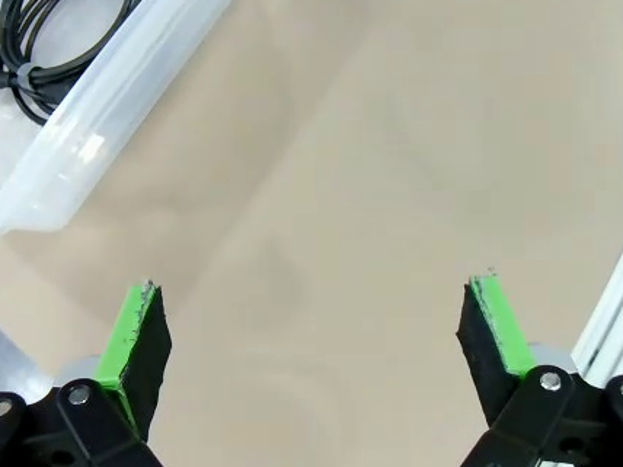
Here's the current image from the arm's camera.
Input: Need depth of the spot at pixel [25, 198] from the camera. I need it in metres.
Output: Roughly 0.286 metres from the viewpoint.
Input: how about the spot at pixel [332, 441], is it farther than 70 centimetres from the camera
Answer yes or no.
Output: no
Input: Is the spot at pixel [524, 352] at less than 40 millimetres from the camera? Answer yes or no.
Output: no
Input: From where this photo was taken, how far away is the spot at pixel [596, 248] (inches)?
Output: Depth: 14.5 inches.
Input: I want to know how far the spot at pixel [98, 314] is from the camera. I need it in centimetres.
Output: About 37.7 centimetres.
